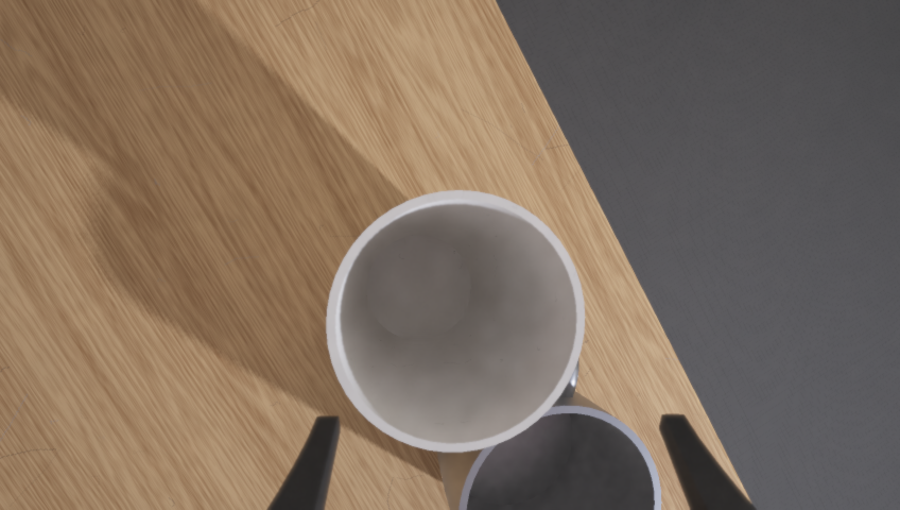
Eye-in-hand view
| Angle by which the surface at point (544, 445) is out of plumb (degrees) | 90 |
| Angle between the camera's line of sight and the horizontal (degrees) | 80 |
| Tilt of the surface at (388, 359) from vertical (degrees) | 8 |
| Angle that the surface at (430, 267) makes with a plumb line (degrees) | 90 |
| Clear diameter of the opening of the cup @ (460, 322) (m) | 0.083 |
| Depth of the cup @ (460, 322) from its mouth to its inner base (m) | 0.120 |
